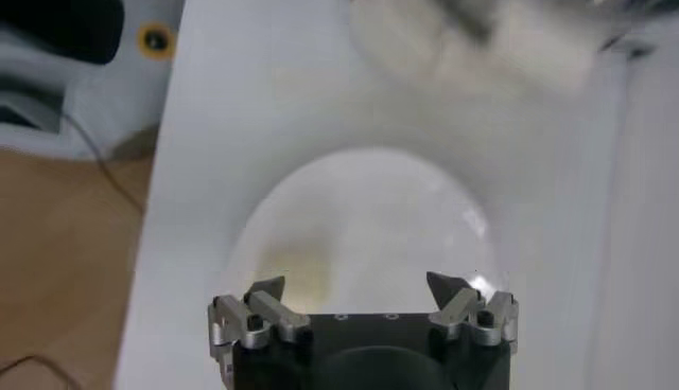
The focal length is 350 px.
Work out how far point (329, 369) is from the camera's viewpoint. (Unit: metres) Answer in a sentence.
Answer: It's roughly 0.130 meters from the lens.
What's the z-distance of point (153, 322) from the camera? (Unit: metres) Tell me briefly.
Answer: About 0.343 meters.
Tell me how far into the scene point (41, 230) sits, measured from the camera. (Unit: metres) Tell me briefly.
Answer: Depth: 0.950 meters.
